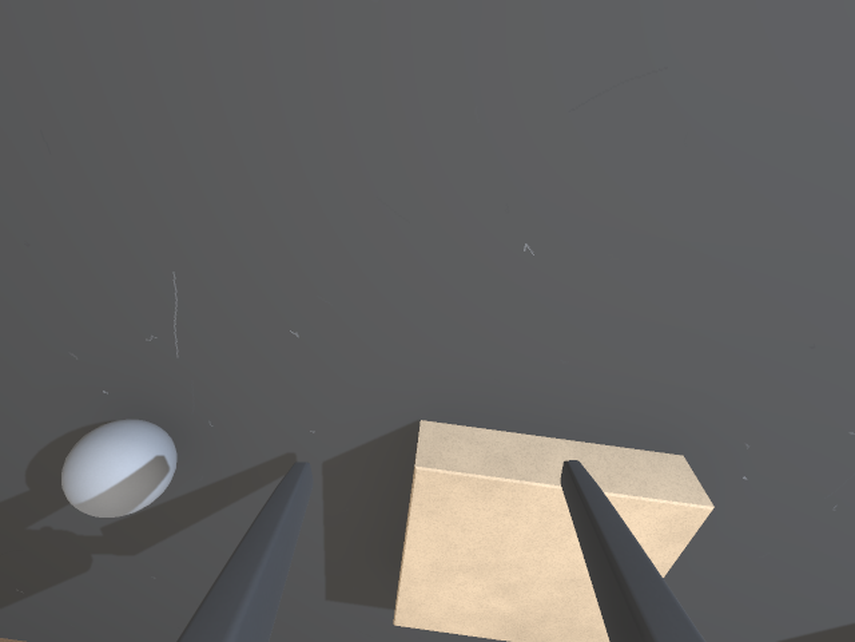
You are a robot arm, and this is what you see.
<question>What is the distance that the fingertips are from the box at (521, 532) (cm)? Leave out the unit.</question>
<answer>9.2</answer>
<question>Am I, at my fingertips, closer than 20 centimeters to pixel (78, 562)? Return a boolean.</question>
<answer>false</answer>
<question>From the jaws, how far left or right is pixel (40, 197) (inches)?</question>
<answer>5.7 left</answer>
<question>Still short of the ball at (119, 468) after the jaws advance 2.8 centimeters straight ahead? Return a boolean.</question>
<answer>true</answer>
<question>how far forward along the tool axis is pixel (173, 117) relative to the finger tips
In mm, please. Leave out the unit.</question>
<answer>65</answer>
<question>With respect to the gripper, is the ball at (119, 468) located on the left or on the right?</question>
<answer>left</answer>
